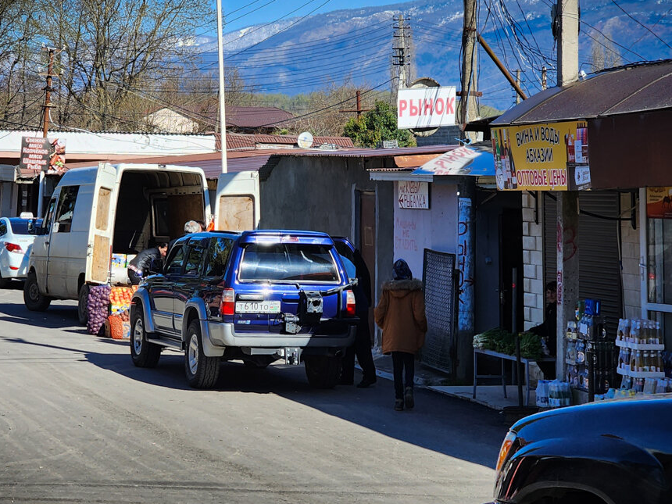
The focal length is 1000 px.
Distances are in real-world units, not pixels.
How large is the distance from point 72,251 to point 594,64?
135 ft

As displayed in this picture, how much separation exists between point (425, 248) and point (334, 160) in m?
4.10

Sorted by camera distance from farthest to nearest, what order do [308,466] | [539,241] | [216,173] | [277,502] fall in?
[216,173], [539,241], [308,466], [277,502]

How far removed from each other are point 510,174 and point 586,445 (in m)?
7.69

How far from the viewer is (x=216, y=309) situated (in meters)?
12.2

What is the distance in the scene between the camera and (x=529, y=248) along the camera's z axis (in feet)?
44.8

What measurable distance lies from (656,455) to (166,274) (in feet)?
36.6

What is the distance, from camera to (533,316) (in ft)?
44.4

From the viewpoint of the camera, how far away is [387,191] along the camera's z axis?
1725 centimetres

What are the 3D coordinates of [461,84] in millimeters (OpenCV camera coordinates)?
(2124, -2846, 17198)

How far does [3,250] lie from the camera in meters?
25.8

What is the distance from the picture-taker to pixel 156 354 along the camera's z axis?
1442 centimetres

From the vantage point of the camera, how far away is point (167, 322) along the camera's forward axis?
13.6 metres

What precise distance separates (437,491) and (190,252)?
22.5 feet

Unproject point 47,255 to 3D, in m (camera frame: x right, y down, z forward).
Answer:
(-5.89, 0.06, 20.31)

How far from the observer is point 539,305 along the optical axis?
13391 millimetres

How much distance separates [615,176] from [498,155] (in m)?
2.34

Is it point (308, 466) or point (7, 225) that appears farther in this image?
point (7, 225)

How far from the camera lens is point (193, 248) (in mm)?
13795

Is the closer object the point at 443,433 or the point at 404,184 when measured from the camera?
the point at 443,433

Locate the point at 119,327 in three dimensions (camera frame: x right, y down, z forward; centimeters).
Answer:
(-384, 135, 1771)

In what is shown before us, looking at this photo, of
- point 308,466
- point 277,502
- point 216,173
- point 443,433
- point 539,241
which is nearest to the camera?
point 277,502
